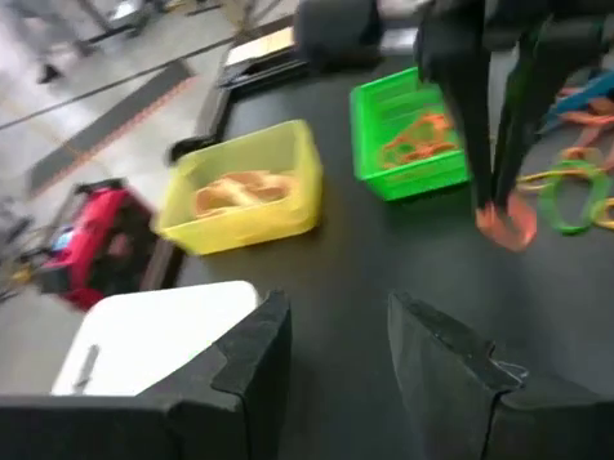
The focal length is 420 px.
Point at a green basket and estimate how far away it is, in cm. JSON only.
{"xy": [390, 102], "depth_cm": 49.5}
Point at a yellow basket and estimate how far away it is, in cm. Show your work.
Location: (277, 150)
Endpoints: (153, 221), (321, 169)
Apparent size = √((321 − 153)² + (221 − 169)²) = 176 px
Physical size ≈ 20.7 cm
Depth = focal length × physical size / apparent size = 420 × 20.7 / 176 = 49.4 cm
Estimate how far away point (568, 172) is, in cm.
37.4
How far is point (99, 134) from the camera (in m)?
3.026
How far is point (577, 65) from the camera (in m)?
0.166
